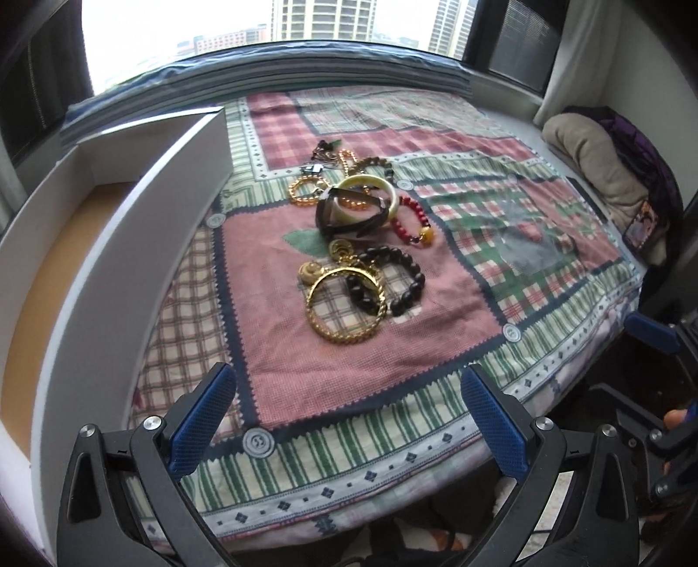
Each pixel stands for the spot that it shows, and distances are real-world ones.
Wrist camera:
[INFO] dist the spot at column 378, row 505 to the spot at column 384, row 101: 70.1 cm
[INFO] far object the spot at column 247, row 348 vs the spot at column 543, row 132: the spot at column 543, row 132
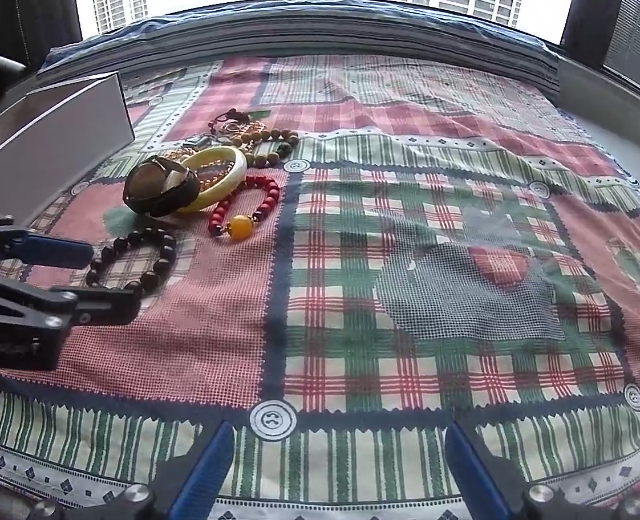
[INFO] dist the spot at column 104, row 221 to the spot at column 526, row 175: 42.4 cm
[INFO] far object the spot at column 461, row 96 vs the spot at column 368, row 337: the spot at column 461, row 96
